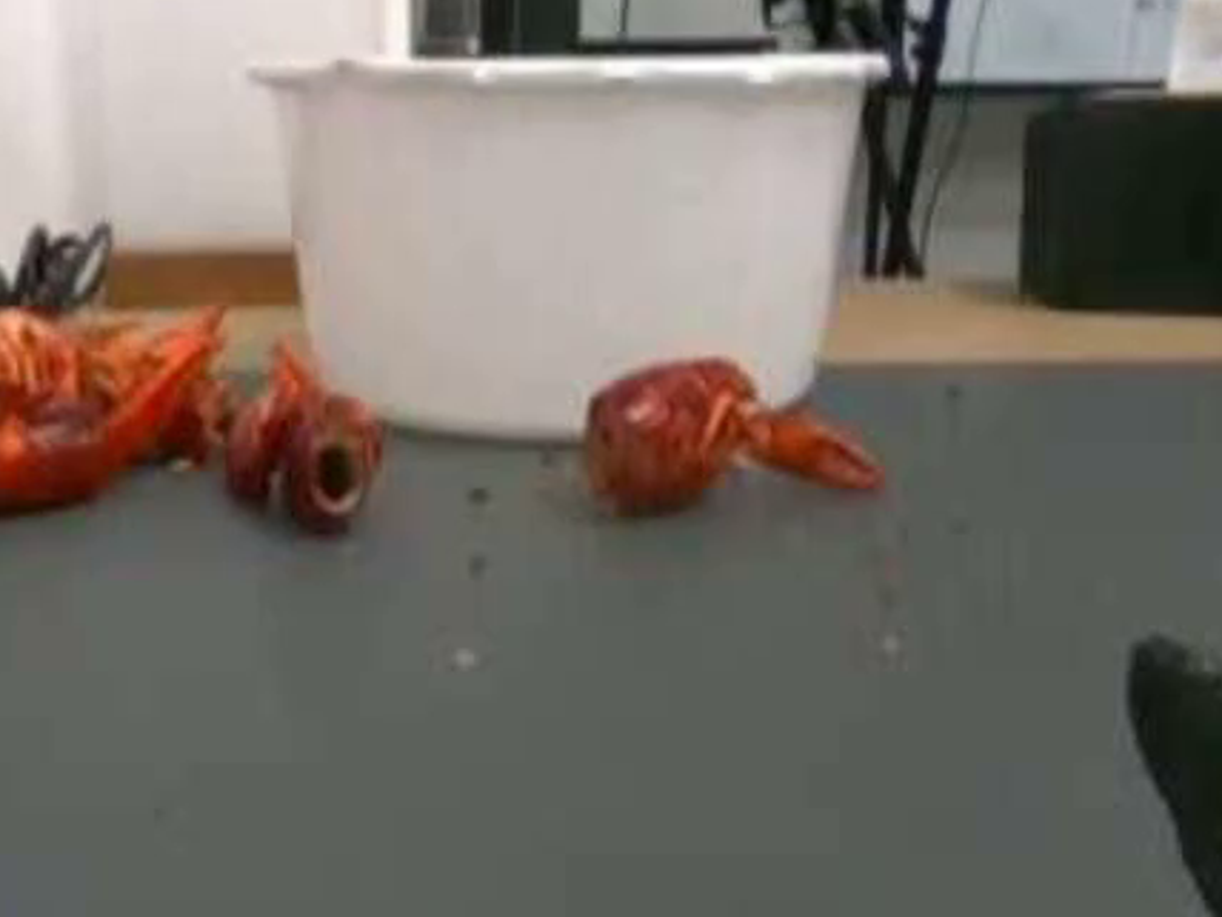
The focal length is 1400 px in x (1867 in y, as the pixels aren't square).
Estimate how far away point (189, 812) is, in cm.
24.1
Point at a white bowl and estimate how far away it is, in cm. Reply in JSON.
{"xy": [518, 227], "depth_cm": 42.6}
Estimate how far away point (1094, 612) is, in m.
0.32
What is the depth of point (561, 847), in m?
0.23
